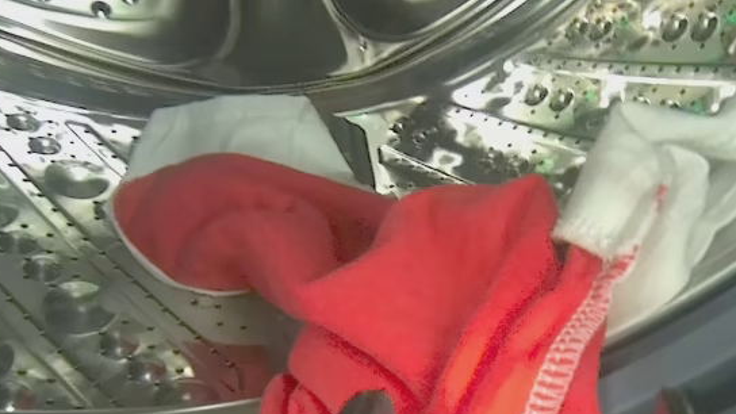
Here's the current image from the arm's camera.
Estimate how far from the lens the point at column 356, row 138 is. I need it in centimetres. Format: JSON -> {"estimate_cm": 39.4}
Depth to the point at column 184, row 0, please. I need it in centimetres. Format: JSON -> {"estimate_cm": 40.1}
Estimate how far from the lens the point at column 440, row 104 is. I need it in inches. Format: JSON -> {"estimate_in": 15.8}
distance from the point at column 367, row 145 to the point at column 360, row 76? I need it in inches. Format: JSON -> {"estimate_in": 2.3}
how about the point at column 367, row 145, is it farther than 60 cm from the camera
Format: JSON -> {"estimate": false}
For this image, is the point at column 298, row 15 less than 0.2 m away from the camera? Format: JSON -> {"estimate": false}
